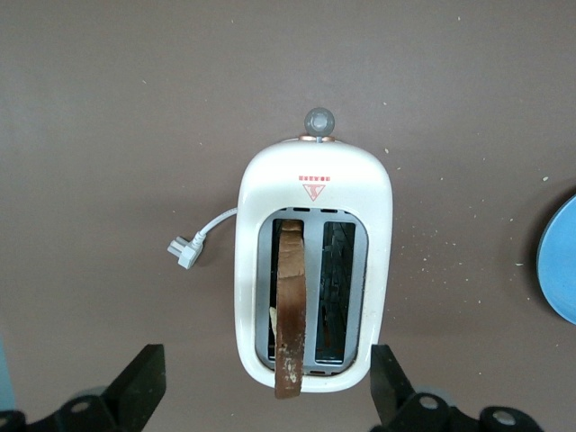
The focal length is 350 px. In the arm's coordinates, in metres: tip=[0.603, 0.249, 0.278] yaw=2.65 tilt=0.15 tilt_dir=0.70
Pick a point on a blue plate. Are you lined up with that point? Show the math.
Blue plate: pixel (556, 251)
Spot straight below the gripper: (279, 298)
Gap right in the picture: about 0.323 m
Gap up in the picture: about -0.045 m (as if seen from straight overhead; perspective puts the point's pixel above the landing spot)
Picture right, in the arm's axes = (cos(yaw), sin(yaw)) = (cos(2.65), sin(2.65)) = (-0.882, 0.472)
Picture up, in the arm's axes = (-sin(yaw), cos(yaw)) = (-0.472, -0.882)
Move = gap right * picture right + gap up * picture up = 0.323 * (-0.882, 0.472) + (-0.045) * (-0.472, -0.882) = (-0.264, 0.192) m
Goal = tip + move = (0.603, 0.249) + (-0.264, 0.192) = (0.339, 0.441) m
Distance to move = sqrt((-0.264)^2 + 0.192^2) = 0.326 m
Lined up (within 0.02 m)? 0.326 >= 0.02, so no
